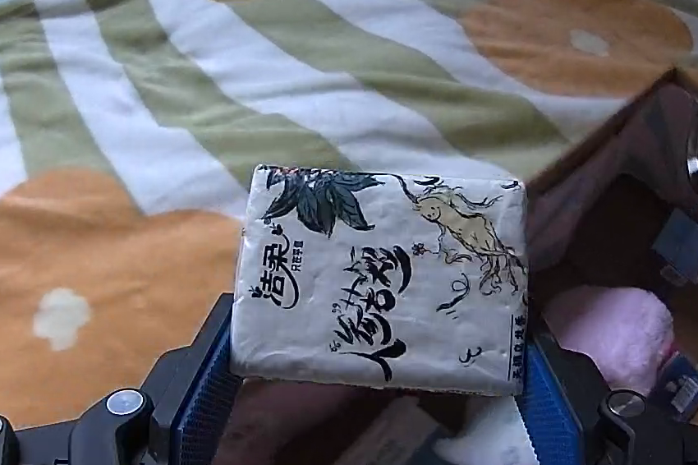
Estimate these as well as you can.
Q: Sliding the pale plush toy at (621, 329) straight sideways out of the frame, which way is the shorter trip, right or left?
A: right
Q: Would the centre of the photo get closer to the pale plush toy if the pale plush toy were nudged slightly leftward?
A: yes
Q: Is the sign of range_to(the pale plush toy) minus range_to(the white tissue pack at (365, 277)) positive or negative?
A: positive
